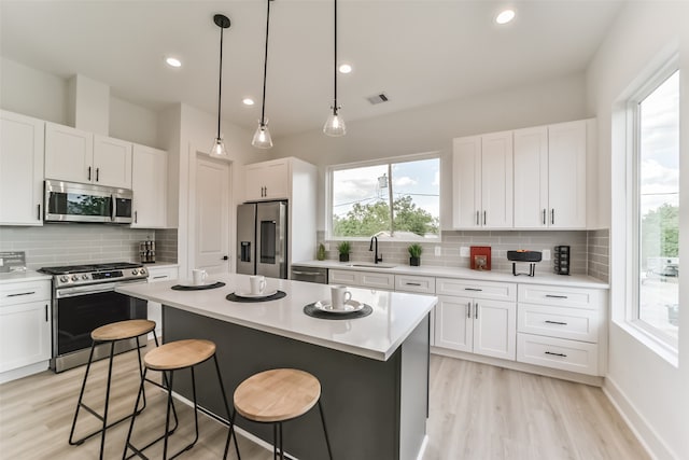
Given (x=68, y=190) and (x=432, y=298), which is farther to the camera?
(x=68, y=190)

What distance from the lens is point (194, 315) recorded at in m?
2.12

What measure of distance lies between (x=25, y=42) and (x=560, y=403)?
540 centimetres

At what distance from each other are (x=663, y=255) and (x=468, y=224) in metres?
1.52

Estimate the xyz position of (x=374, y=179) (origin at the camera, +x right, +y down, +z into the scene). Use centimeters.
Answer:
(42, -72, 424)

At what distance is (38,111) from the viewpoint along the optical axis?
10.2 ft

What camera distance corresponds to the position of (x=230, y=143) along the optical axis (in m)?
4.45

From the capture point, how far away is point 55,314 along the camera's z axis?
9.03ft

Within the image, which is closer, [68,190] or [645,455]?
[645,455]

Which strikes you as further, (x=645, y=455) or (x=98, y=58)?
(x=98, y=58)

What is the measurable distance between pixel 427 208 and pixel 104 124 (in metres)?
3.95

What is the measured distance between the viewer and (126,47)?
270cm

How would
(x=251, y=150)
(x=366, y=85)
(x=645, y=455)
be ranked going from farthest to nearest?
(x=251, y=150) → (x=366, y=85) → (x=645, y=455)

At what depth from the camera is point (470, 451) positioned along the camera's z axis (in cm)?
178

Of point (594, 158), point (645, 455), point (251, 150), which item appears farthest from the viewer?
point (251, 150)

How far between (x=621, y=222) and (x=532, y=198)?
0.72m

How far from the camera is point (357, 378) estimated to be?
1.45 m

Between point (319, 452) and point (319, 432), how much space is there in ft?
0.36

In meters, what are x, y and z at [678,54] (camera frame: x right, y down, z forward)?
(1.81, -0.95, 1.61)

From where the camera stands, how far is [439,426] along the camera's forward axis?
201 cm

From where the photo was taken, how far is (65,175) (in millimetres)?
3025

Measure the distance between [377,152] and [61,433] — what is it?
13.1 ft

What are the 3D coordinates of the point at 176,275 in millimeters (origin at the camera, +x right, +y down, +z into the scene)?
(-2122, 569, 3738)
